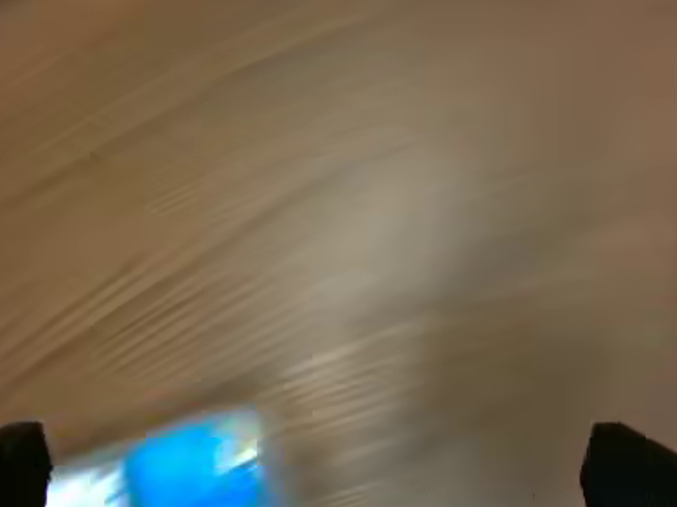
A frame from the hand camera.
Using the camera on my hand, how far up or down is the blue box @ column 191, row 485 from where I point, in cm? 21.3 down
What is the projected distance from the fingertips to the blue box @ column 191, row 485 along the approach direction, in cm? 18.8
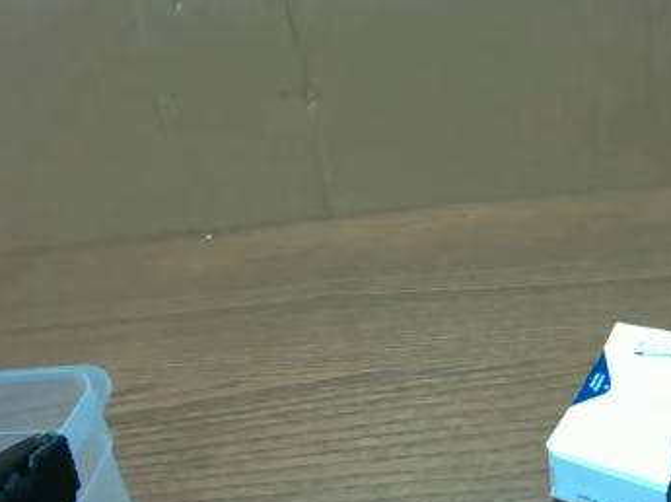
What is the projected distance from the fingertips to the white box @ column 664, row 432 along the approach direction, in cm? 14.8
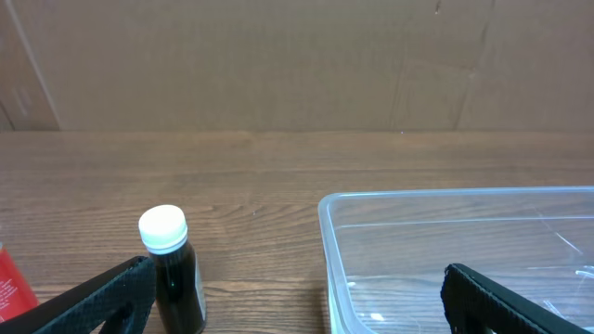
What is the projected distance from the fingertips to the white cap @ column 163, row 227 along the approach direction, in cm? 9.1
